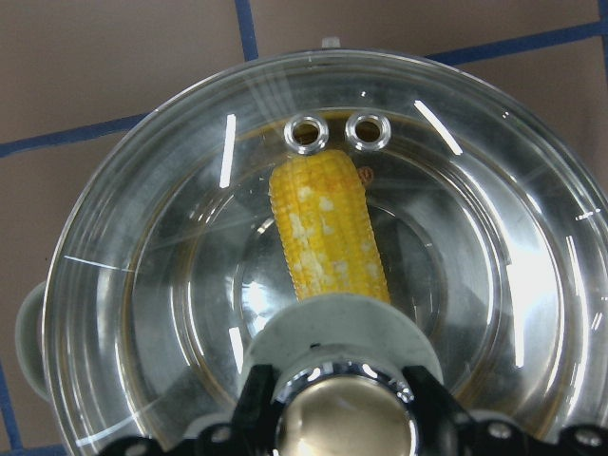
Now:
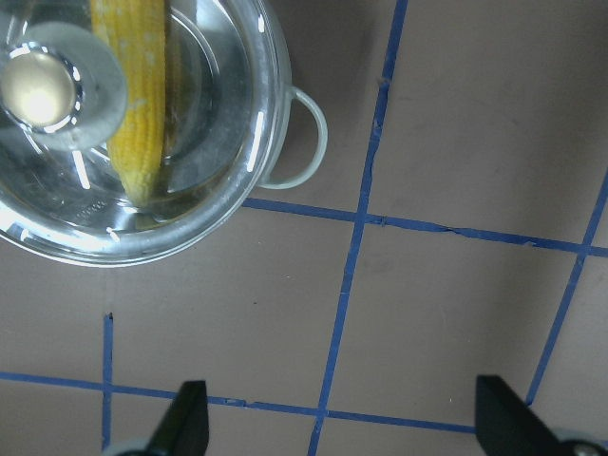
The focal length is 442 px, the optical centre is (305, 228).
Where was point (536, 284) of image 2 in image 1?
out of view
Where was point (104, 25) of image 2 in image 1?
[312, 250]
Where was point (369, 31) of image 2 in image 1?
[585, 133]
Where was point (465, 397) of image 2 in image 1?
out of view
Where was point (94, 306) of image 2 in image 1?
out of view
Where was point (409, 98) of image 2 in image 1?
out of view
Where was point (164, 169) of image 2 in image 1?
hidden
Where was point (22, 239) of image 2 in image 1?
out of view
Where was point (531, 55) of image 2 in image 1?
out of view
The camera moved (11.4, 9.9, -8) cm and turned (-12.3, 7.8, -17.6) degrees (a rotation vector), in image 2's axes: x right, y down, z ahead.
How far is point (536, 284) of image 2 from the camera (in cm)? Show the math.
Same point in image 1: out of view, so can't triangulate
Depth by eye ≈ 46.5 cm
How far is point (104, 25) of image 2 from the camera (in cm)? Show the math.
Same point in image 1: (312, 250)
Lens distortion: small
Without the rotation = (312, 250) rotated by (12.3, -7.8, 17.6) degrees = (260, 147)
Parallax in x = 260 - 104 = 156 px
Pixels from centre = 260 - 305 = -45 px
Depth = (focal length × move right - pixels from centre × move ahead) / parallax = (442 × 11.4 - (-45) × (-8)) / 156 = (5038.8 - 360) / 156 = 4678.8 / 156 = 30.0 cm
